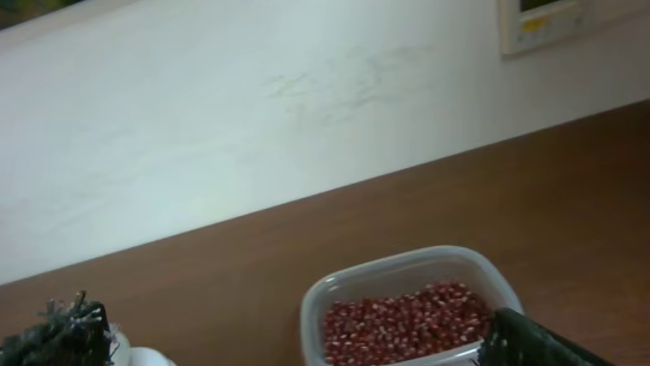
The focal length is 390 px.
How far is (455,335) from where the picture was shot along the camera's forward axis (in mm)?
302

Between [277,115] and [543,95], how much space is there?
426mm

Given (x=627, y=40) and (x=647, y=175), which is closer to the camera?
(x=647, y=175)

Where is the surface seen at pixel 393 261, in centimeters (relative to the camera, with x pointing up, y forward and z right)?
(-7.0, 35.5, 6.1)

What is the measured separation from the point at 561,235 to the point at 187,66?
1.744 ft

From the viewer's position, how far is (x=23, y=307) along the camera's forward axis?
0.592m

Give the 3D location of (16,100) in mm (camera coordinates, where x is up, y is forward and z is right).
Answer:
(127, 561, -472)

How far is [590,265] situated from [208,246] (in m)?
0.496

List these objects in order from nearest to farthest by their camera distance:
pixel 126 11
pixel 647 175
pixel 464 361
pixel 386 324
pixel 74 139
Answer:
pixel 464 361
pixel 386 324
pixel 647 175
pixel 126 11
pixel 74 139

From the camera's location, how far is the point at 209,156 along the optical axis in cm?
62.9

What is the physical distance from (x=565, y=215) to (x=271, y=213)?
415mm

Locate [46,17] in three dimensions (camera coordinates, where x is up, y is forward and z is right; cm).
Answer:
(23.3, 51.9, -39.3)

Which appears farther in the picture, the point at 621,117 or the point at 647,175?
the point at 621,117

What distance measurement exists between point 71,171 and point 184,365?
0.404 meters

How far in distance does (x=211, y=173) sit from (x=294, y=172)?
0.138m

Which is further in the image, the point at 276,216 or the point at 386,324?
the point at 276,216

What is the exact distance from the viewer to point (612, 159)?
53.9cm

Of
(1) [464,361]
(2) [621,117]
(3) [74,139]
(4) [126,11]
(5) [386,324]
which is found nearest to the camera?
(1) [464,361]

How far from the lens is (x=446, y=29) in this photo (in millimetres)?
581

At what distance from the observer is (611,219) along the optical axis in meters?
0.441

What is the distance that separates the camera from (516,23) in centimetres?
57.5

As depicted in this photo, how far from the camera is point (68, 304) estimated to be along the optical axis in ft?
1.864

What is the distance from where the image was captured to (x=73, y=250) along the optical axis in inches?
26.72
